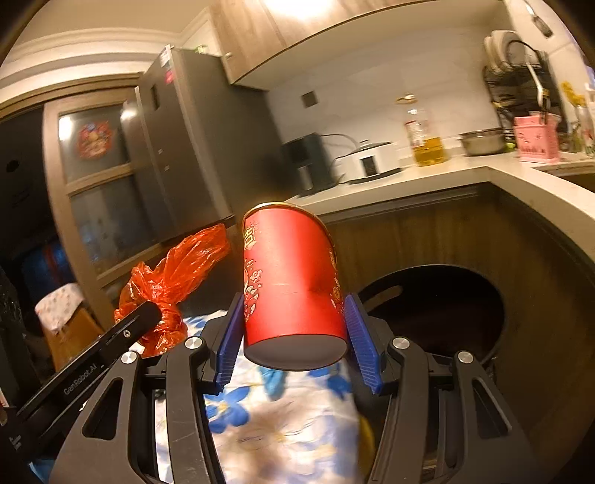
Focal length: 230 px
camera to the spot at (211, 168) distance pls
0.883 m.
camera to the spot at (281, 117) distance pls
1.298 m.
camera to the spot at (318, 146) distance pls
1.115 m.
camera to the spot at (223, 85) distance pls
0.958 m.
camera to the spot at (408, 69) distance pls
0.849 m.
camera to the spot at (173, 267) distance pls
0.174 m.
